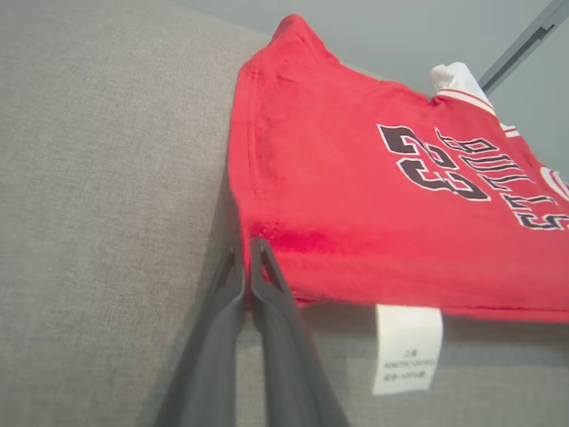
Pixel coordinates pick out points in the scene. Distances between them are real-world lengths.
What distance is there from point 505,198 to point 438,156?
0.065m

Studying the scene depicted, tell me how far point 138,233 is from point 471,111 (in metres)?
0.398

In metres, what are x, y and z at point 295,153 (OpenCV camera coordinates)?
(0.007, -0.041, 0.202)

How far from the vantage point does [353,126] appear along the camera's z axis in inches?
10.33

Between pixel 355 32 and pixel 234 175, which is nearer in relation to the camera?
pixel 234 175

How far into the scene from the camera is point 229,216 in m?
0.162

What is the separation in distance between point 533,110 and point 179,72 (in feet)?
3.248

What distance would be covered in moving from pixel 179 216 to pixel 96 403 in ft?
0.287

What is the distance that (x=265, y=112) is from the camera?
0.226 m

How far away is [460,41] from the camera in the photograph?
2.247 feet

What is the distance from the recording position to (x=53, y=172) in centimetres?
13.8

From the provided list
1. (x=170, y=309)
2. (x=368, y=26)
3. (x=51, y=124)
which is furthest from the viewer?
(x=368, y=26)

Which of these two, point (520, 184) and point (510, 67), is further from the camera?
point (510, 67)

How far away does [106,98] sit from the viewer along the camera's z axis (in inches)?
7.03

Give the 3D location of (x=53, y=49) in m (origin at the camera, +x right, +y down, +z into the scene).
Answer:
(-0.166, -0.119, 0.188)

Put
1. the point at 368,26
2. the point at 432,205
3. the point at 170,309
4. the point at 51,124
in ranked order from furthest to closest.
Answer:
the point at 368,26
the point at 432,205
the point at 51,124
the point at 170,309

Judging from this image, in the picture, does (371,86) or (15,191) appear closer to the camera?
(15,191)

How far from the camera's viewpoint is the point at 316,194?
0.183 m

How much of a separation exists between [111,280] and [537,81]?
1029 mm

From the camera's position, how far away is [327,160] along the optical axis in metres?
0.214

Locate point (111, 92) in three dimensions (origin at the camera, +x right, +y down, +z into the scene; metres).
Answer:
(-0.117, -0.081, 0.183)

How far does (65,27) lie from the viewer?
21.0 centimetres

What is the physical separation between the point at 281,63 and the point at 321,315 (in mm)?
230
